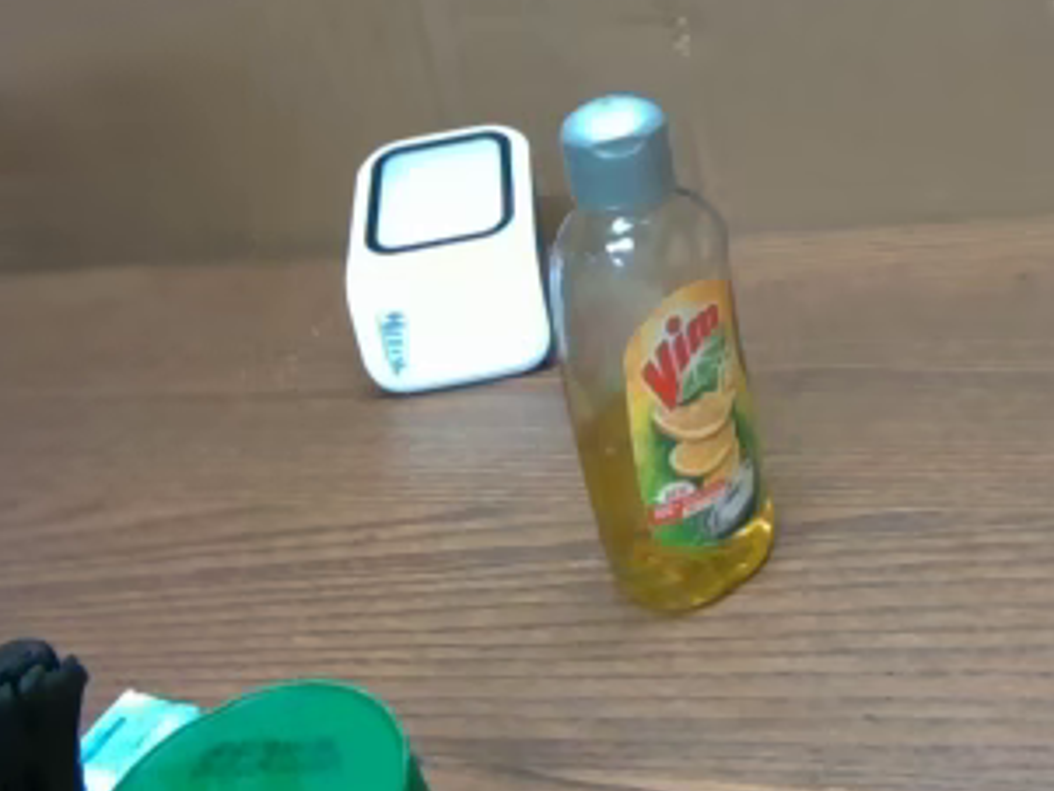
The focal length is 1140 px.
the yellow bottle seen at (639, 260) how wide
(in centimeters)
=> I'd estimate 5.5 centimeters.
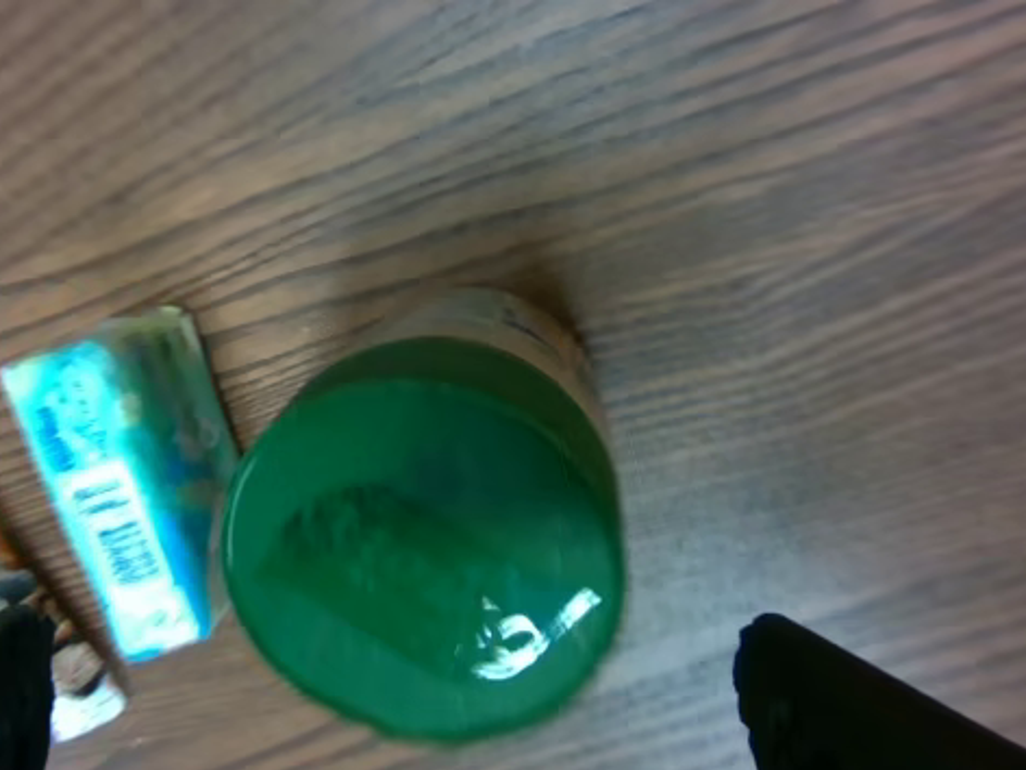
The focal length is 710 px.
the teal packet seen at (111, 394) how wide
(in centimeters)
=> I'd estimate 4.9 centimeters.
